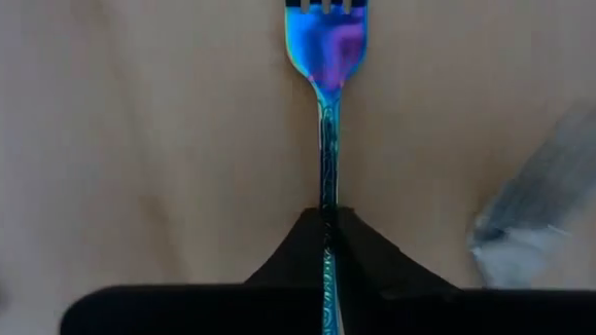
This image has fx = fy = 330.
Taking depth into account, what's the distance between the fork at <325, 52> and the point at <81, 41>, in mm?
Answer:
77 mm
How far does the camera sit from the fork at <325, 52>, in mm?
Answer:
97 mm
Checking: how far is the point at <225, 192> from the point at <133, 205>, in mm?
Answer:
32 mm
How far from the camera would you say the point at <225, 192> is, in mm?
Answer:
113 mm
